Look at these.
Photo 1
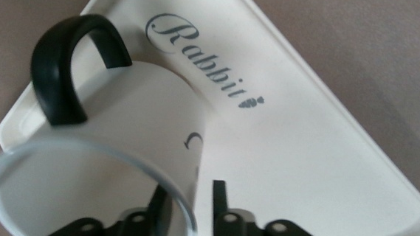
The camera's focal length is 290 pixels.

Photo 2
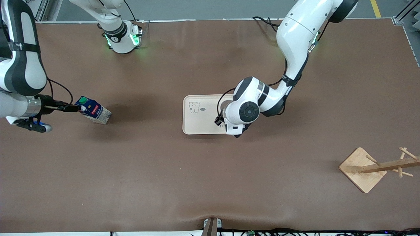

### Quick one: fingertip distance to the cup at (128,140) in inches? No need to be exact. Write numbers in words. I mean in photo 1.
Three inches.

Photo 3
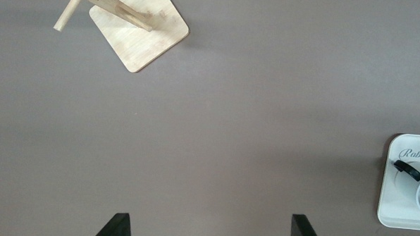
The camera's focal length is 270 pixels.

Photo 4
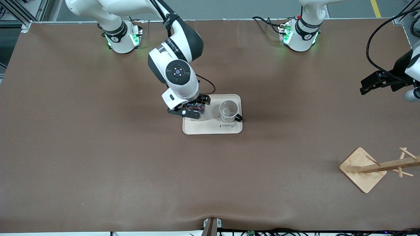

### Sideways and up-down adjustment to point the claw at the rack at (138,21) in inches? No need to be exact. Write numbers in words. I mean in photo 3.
Left: six inches, up: nine inches.

